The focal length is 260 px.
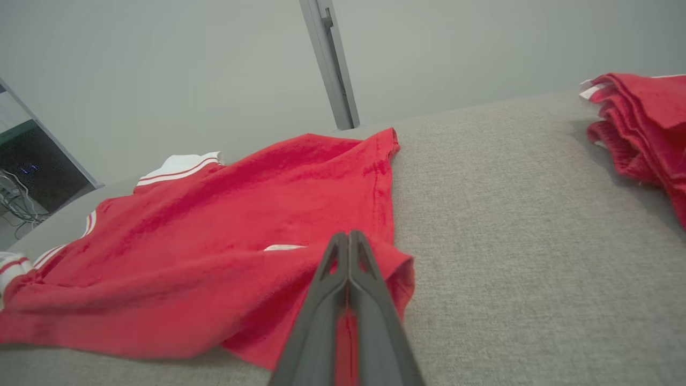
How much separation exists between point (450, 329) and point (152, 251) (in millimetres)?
254

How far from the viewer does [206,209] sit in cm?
27.3

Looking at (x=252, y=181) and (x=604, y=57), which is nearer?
(x=252, y=181)

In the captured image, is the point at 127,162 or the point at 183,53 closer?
the point at 183,53

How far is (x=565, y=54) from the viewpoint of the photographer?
20.70 inches

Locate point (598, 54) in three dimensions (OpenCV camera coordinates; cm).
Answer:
(53.1, -32.7, 51.4)

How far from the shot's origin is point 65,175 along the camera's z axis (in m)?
1.576

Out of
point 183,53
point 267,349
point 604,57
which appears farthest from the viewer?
point 183,53

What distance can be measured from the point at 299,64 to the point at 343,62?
0.108 m

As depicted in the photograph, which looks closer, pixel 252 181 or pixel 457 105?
pixel 252 181

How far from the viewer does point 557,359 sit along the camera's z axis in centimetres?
11.5

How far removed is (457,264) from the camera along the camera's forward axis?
6.35 inches

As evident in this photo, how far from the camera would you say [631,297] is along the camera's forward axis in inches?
4.90

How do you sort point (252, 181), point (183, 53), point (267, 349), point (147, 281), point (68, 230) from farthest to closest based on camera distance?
point (183, 53) > point (68, 230) > point (252, 181) > point (147, 281) > point (267, 349)

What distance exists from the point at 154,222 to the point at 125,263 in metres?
0.050

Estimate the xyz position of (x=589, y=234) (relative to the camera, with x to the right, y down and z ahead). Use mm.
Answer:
(151, 12, 155)

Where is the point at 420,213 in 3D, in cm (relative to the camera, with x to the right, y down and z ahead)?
(6.1, 0.0, 20.1)

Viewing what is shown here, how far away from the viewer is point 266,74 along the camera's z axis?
66.0 cm

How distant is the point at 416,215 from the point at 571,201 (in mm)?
104

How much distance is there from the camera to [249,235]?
0.725ft

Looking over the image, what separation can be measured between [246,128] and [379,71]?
1.322 ft

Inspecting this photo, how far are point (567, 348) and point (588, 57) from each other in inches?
27.25

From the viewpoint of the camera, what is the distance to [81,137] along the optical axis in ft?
2.856
